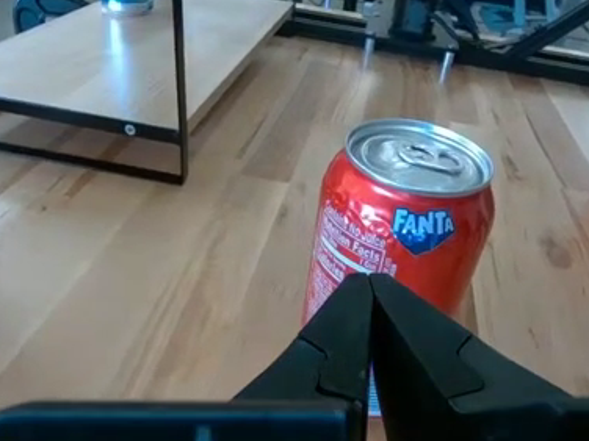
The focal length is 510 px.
### if the hand moves 10cm straight ahead, does it still fall short of the red Fanta can at 403,229
(Y/N)
N

### How far do I shift left or right to line up with the red Fanta can at 403,229 (cm)?
1.5 to the right

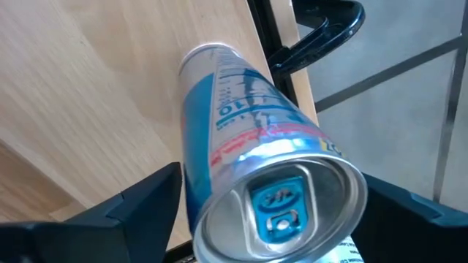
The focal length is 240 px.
### How far do I shift left or right to line up with the slim silver-and-blue can at 255,153 (cm)?
0.6 to the left

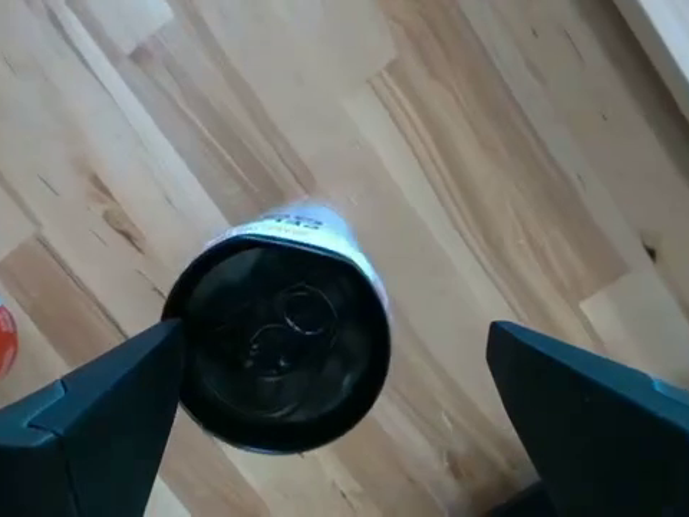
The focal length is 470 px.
### How far do I shift left or right to line up with the pale can at 283,323 (cm)?
1.6 to the left

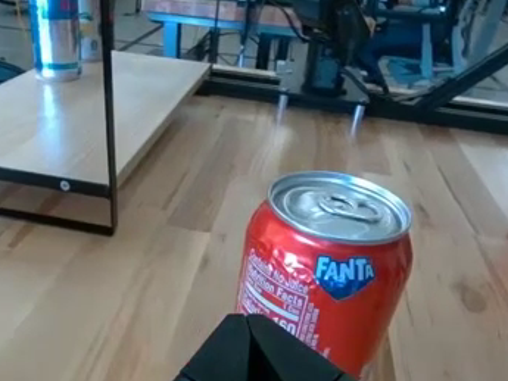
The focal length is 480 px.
### How far do I shift left or right to line up with the red Fanta can at 329,272 (cm)?
3.2 to the right

